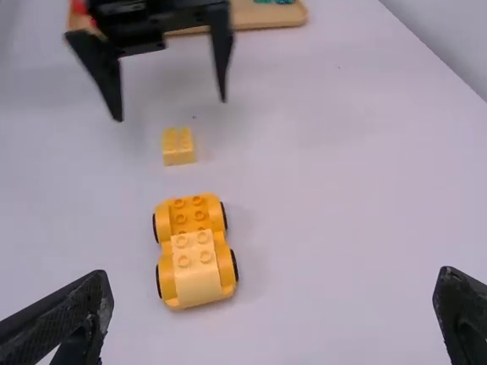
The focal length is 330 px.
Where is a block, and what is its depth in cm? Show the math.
Position in the image: (177, 141)
Edge pixels: (176, 128), (179, 164)
Size in the image = √((179 − 176)² + (164 − 128)²) = 36 px
Real size ≈ 3.9 cm
Depth = focal length × real size ÷ size in the image = 330 × 3.9 ÷ 36 = 35.8 cm
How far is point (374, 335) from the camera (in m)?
0.26
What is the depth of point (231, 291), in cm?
25.2
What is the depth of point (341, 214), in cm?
32.6
